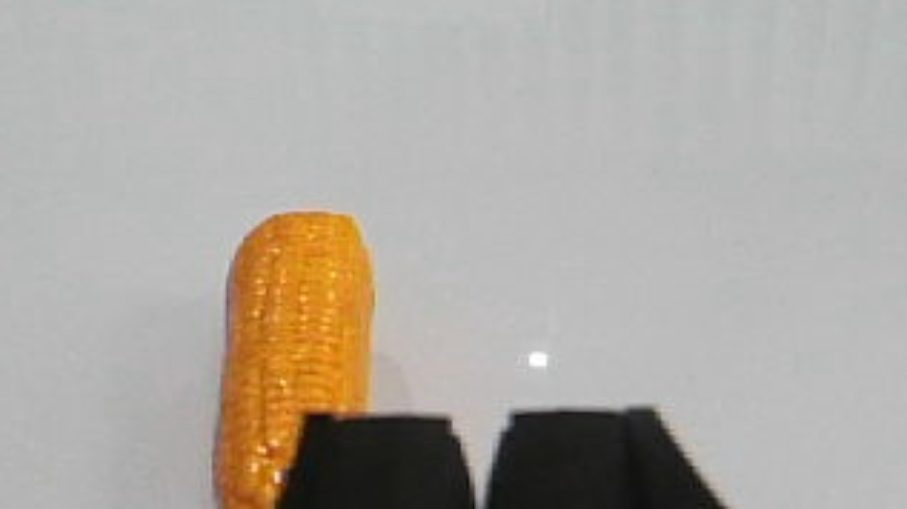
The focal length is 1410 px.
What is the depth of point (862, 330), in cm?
45.0
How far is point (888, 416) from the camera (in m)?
0.411
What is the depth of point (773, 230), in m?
0.508
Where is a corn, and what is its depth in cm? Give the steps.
Location: (301, 281)
Opposite edges: (224, 380), (366, 391)
Apparent span = √((366 − 224)² + (391 − 380)²) = 142 px
True span ≈ 3.7 cm
Distance = focal length × true span / apparent span = 1410 × 3.7 / 142 = 36.7 cm
